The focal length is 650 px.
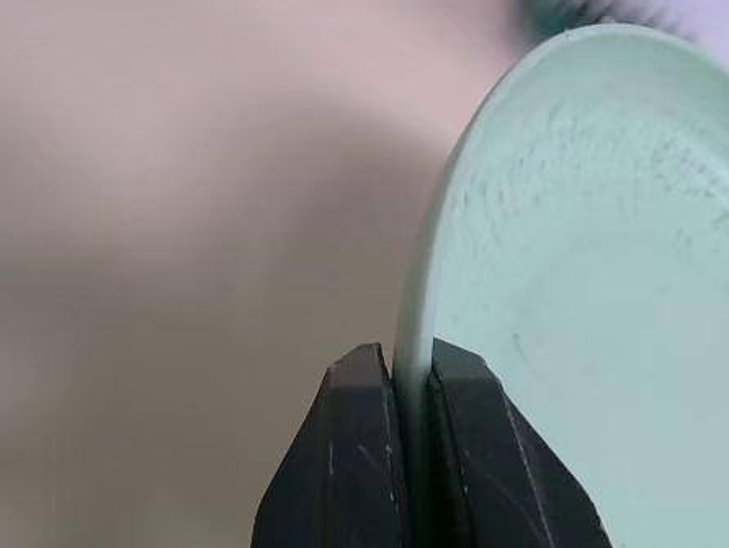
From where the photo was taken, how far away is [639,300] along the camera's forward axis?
16.3 centimetres

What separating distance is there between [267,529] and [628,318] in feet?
0.401

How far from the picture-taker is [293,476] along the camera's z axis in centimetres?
6.6

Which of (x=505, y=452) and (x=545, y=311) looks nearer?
(x=505, y=452)

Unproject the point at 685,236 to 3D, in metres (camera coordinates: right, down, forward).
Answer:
(0.089, -0.010, 0.182)

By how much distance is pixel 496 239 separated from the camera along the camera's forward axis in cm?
13.6

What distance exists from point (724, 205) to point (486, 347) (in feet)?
0.365

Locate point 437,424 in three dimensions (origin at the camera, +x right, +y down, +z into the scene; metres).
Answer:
(0.008, 0.018, 0.075)

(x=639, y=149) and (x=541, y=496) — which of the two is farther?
(x=639, y=149)

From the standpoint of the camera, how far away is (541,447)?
0.070 meters

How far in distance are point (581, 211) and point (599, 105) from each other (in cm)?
2.7

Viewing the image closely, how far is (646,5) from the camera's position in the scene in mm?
503

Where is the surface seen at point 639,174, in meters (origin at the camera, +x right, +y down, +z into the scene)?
(0.072, -0.026, 0.173)

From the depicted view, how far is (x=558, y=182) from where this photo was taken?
0.154 meters

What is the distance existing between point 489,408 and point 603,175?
109 millimetres

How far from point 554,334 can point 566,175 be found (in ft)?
0.134

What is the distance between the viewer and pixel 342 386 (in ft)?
0.252

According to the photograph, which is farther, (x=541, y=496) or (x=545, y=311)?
(x=545, y=311)

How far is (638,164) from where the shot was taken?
0.566ft

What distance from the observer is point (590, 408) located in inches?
5.40

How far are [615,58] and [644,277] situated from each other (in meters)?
0.055
